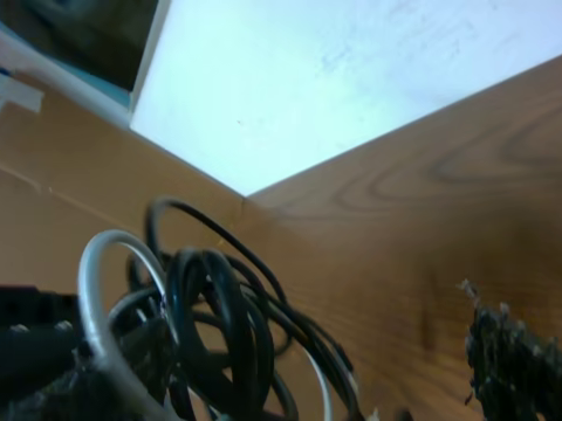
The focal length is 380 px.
Relative to the spot at pixel (391, 318), how far back does the spot at pixel (330, 66) sit (mm)?
Around 132 mm, I think.
Let me know the depth of the spot at pixel (389, 90). (in mm)
Approximately 494 mm.
How far from the camera would you say the spot at pixel (108, 180) is (mm)?
Looks like 946 mm.
Guess how far the spot at pixel (256, 125) is from the lens. (in mm)
About 721 mm from the camera.
Say the depth of the spot at pixel (187, 145). (in mm)
Roughly 935 mm.
Please compute the straight-line distance between the spot at pixel (391, 318) and the spot at pixel (290, 150). (in mm)
Just about 450 mm.
What is the true 3D distance from the spot at pixel (108, 180) to the spot at pixel (330, 66) (mm)?
Roughly 665 mm.
Is the spot at pixel (290, 150) less than 1000 mm out from the lens?
Yes
